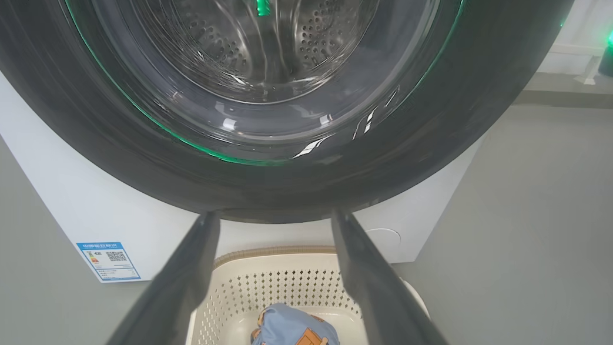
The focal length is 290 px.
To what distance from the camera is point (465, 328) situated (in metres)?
0.49

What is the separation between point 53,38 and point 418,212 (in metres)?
0.50

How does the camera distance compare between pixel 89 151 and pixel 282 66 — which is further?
pixel 282 66

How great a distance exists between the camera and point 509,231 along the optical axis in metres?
0.69

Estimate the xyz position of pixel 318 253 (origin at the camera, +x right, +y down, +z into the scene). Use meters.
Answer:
(0.019, 0.125, 0.439)

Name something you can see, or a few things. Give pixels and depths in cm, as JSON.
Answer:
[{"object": "washing machine door", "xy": [454, 136], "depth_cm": 32.3}, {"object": "drum", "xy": [318, 30], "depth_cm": 33.0}]

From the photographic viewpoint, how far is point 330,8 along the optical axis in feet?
1.04

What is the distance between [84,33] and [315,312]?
19.36 inches

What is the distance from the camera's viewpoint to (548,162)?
953mm

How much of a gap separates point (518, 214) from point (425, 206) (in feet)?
1.45

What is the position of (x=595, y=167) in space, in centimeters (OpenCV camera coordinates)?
(92.0, -1.5, 95.3)

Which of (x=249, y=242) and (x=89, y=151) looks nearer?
(x=89, y=151)

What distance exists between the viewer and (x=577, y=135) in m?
1.12

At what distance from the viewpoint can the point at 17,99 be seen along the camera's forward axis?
0.27 m

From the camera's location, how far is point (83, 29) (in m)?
0.24

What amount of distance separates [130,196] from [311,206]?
0.779 ft

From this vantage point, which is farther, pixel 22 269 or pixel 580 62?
pixel 580 62

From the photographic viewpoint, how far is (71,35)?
238 mm
